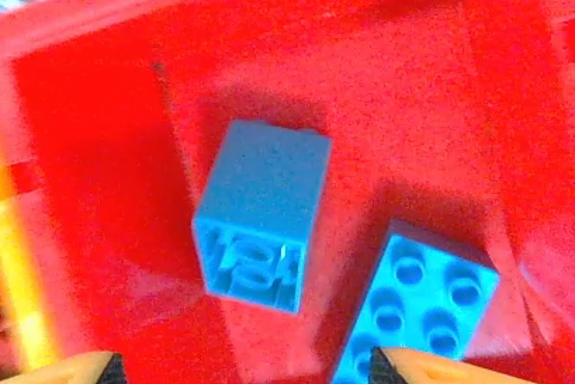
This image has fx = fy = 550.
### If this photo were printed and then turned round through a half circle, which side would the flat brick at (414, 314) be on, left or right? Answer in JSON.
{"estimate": "left"}

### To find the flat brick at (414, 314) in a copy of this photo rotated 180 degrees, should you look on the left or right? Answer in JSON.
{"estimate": "left"}

